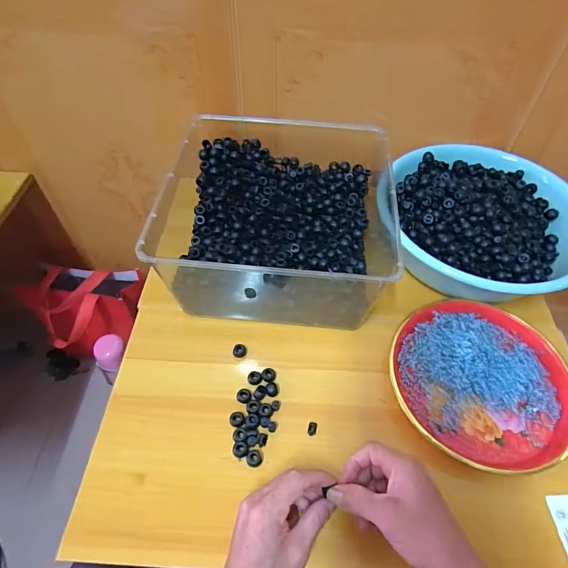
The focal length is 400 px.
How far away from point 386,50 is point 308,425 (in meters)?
0.495

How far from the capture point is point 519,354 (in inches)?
19.96

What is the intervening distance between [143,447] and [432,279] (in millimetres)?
434

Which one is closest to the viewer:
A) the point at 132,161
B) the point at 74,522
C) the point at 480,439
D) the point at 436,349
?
the point at 74,522

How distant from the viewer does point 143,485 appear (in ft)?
1.392

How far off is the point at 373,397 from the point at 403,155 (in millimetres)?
372

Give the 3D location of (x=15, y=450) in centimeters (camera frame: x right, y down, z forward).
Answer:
(-58.7, 36.4, 86.7)

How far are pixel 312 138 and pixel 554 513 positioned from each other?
1.849ft

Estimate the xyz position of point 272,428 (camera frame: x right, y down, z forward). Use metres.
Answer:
(-0.013, 0.168, 0.459)

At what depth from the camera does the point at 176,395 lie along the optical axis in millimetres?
485

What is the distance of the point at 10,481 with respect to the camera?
82.7 centimetres

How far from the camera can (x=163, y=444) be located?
0.446 meters

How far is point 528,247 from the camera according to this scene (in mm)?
562

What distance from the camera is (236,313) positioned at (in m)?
0.537

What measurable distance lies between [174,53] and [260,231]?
0.869 feet

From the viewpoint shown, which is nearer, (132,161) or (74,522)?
(74,522)

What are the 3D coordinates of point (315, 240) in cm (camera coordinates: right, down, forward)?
(4.9, -6.6, 60.9)

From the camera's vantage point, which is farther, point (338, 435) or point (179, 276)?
point (179, 276)

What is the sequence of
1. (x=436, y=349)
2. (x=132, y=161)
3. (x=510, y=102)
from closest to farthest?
(x=436, y=349), (x=510, y=102), (x=132, y=161)

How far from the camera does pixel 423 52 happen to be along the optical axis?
0.527 meters

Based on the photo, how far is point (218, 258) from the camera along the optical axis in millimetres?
527

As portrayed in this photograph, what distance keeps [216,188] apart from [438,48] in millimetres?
353

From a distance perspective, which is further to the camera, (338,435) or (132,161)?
(132,161)
